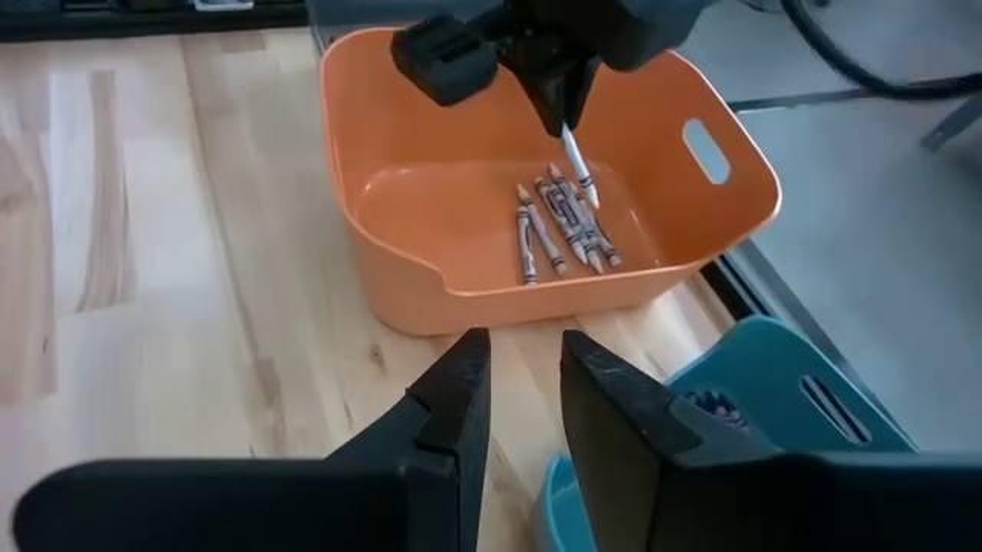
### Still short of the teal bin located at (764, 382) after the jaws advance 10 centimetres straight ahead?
Yes

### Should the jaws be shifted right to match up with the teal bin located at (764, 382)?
Yes

